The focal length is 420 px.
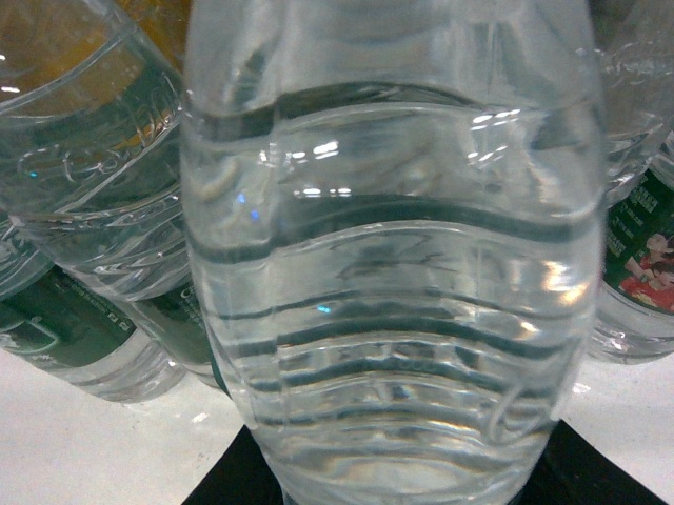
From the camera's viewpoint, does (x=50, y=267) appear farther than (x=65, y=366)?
No

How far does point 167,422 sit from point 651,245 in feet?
0.776

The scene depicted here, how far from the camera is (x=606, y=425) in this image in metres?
0.197

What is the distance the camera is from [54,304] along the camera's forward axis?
0.155 metres

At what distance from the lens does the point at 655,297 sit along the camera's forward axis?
15.8 cm

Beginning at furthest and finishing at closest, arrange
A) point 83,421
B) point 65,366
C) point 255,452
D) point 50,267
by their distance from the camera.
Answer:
point 83,421, point 65,366, point 50,267, point 255,452

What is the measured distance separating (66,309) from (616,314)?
0.222 meters

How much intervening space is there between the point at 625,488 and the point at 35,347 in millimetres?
193

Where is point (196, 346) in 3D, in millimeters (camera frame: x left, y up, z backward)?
(59, -33, -168)

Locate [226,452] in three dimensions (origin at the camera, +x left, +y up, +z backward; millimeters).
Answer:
(21, -34, -75)

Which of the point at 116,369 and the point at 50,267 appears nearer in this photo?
the point at 50,267

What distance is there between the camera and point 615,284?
0.165 metres

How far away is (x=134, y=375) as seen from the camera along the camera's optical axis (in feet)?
0.710

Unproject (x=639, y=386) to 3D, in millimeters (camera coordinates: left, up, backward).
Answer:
(-144, -60, -205)

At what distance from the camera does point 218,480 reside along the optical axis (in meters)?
0.067

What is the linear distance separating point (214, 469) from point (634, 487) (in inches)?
2.60

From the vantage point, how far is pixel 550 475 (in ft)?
0.217

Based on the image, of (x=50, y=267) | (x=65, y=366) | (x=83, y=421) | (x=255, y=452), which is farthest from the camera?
(x=83, y=421)

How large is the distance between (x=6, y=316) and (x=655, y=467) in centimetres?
26.9

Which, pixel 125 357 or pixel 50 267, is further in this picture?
pixel 125 357

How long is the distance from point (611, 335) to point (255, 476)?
18.2cm

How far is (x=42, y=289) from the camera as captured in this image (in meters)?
0.149

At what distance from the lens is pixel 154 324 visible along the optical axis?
0.152 m
